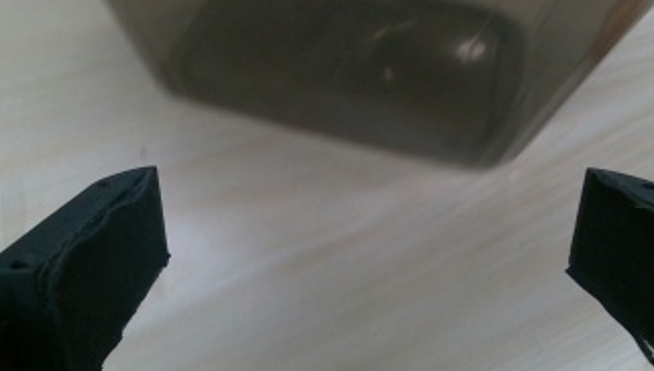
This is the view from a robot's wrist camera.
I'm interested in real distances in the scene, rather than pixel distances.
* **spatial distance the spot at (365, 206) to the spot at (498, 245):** 6.3cm
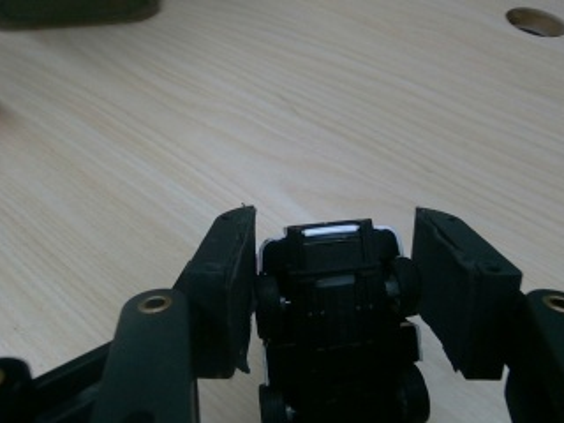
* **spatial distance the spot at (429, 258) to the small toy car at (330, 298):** 2.5cm
